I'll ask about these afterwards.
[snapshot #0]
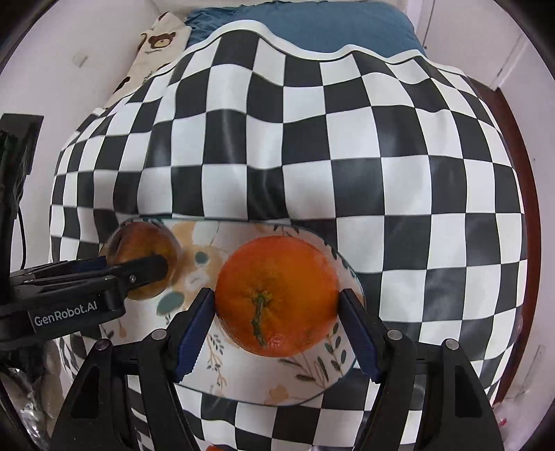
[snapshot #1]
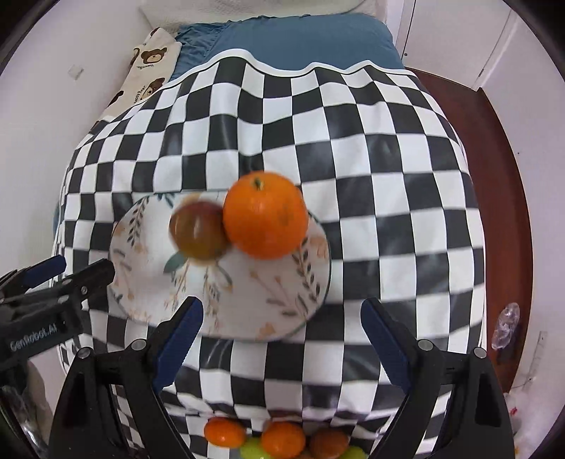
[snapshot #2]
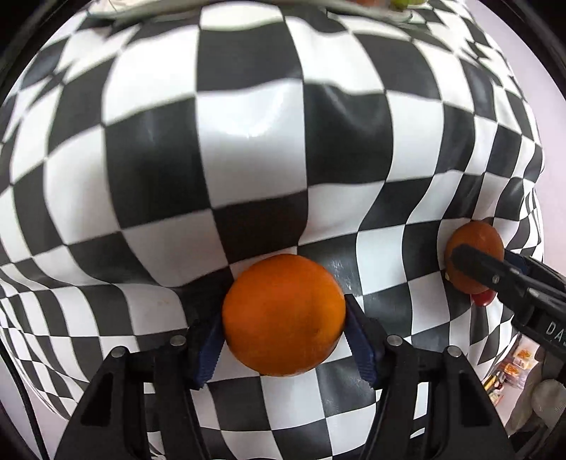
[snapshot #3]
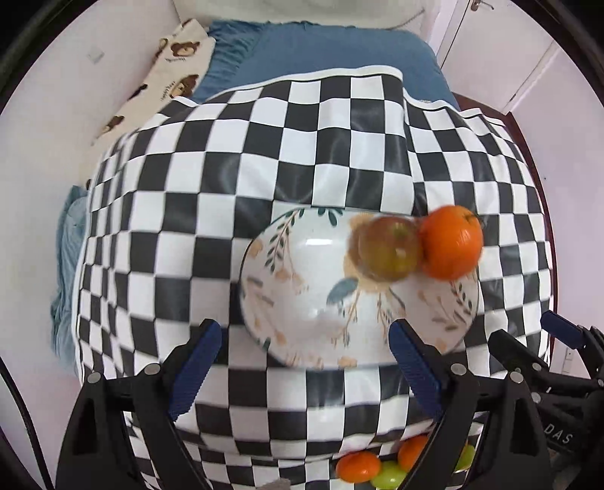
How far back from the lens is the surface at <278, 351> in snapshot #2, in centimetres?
Its depth is about 8.3 cm.
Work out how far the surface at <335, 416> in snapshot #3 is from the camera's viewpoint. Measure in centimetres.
21.1 cm, roughly.
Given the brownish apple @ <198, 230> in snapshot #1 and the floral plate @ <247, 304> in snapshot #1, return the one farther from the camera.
That would be the floral plate.
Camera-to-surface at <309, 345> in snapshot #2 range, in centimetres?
About 8.3 cm from the camera.
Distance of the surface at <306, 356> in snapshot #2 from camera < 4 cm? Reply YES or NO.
NO
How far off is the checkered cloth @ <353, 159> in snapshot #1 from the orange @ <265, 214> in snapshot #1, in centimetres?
11.2 cm
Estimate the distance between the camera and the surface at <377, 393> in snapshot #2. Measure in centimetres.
11.5 cm from the camera.
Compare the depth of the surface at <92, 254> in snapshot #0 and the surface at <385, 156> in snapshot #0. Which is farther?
Looks like the surface at <92, 254> in snapshot #0.
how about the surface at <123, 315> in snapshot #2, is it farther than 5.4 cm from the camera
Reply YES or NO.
YES
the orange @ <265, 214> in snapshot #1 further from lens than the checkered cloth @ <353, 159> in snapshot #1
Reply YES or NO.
NO
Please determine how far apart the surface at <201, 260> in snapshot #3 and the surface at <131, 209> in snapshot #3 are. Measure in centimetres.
That's roughly 12.0 cm.
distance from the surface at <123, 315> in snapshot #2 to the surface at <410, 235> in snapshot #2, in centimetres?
Roughly 19.7 cm.
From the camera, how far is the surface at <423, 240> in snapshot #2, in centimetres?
About 12.5 cm from the camera.
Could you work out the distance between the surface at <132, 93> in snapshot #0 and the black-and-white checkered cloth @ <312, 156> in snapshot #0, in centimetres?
That's roughly 24.5 cm.
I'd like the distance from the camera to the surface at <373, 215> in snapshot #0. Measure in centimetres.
Somewhere near 14.4 cm.
